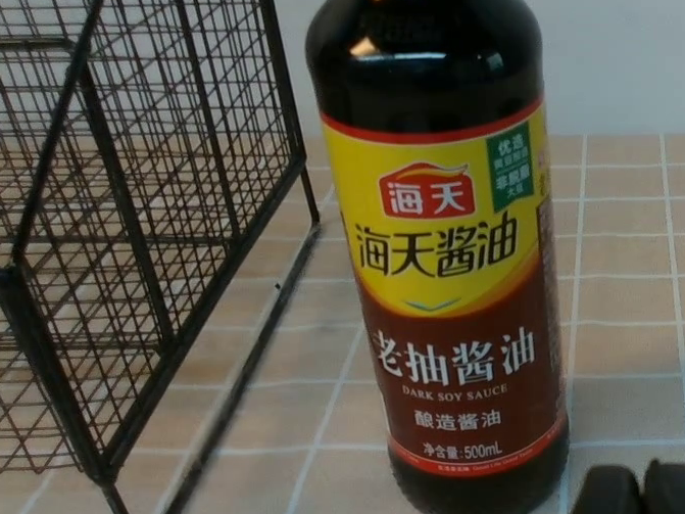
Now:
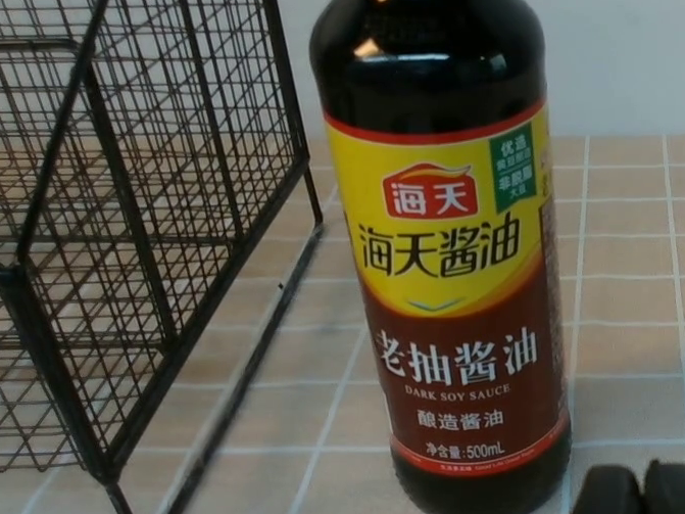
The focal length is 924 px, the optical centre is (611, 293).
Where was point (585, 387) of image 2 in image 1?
[583, 387]
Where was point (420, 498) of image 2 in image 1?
[417, 498]
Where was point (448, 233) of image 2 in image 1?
[445, 233]
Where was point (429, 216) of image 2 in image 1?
[426, 215]
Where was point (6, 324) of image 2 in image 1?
[2, 325]
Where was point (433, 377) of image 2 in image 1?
[430, 377]
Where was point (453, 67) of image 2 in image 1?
[450, 66]
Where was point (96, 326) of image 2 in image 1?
[92, 327]
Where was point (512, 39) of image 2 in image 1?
[509, 37]
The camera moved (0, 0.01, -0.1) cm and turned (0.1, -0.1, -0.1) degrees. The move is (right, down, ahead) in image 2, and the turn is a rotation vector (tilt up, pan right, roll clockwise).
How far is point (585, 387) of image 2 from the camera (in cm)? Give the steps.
Same point in image 1: (583, 387)
Lens distortion: small
With the camera's turn undone = (583, 387) rotated by (-0.1, 0.1, 0.1) degrees = (584, 389)
Shift in y = 389 - 387 = 2 px, too small to triangulate
Depth: about 40.3 cm
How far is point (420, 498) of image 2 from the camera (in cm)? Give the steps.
Same point in image 1: (417, 498)
Lens distortion: small
With the camera's turn undone = (417, 498) rotated by (-0.1, 0.1, 0.1) degrees = (418, 499)
Shift in x = 418 - 420 = -2 px, too small to triangulate
Depth: about 33.8 cm
